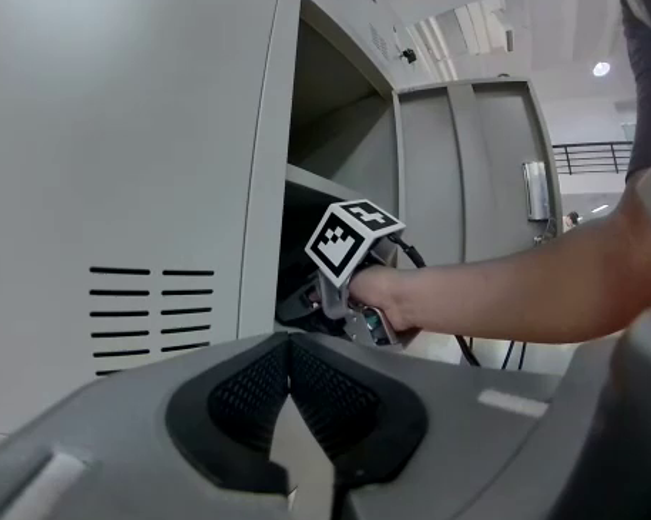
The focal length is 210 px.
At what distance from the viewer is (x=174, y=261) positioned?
0.097m

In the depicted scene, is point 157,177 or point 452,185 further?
point 452,185

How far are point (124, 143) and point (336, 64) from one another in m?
0.354

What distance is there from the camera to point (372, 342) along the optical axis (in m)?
0.235

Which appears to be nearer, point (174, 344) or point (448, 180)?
point (174, 344)

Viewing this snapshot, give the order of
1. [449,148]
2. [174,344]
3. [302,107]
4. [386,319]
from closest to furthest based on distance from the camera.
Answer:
[174,344] → [386,319] → [449,148] → [302,107]

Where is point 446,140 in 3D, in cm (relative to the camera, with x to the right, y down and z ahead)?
(20.9, -19.1, 31.0)

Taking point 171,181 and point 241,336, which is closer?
point 171,181

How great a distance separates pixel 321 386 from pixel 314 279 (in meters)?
0.179

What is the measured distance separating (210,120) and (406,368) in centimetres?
15.7

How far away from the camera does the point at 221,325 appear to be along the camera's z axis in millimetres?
123

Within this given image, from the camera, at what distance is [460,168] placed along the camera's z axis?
30.5 cm

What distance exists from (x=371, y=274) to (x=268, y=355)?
0.517ft

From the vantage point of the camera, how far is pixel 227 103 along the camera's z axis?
0.106 meters

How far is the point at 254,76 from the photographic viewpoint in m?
0.117

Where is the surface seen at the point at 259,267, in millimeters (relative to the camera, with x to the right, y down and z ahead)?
(-44, 5, 142)

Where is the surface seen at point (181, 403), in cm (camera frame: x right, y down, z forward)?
(-3.8, 4.2, 4.7)

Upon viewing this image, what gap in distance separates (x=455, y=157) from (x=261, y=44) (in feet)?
1.064

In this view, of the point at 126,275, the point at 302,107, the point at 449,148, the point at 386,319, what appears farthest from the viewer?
the point at 302,107

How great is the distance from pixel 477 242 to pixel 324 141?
383mm

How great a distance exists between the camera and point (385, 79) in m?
0.305

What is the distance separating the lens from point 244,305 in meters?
0.135

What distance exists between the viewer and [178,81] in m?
0.079
